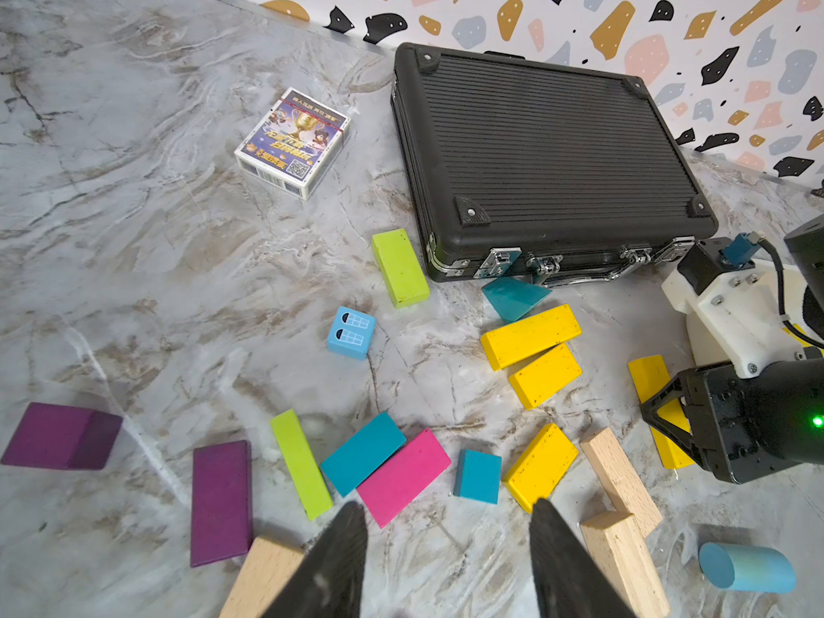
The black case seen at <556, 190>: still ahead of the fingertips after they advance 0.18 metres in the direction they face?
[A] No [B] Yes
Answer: B
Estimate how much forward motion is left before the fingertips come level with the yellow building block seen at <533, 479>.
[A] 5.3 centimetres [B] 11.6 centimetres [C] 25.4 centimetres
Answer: B
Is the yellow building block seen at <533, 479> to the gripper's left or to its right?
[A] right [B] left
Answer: A
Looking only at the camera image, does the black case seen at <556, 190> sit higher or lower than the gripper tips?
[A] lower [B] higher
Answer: B
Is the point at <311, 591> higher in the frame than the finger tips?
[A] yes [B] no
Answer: B
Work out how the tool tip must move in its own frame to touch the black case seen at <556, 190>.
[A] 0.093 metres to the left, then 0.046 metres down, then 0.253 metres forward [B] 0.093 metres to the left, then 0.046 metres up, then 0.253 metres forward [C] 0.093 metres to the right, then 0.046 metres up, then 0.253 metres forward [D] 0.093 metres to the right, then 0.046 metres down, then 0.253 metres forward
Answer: C
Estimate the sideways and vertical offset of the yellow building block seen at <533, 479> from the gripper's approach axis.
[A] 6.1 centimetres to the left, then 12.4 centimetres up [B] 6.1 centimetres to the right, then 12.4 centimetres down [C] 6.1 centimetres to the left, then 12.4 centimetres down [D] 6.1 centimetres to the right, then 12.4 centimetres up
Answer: B
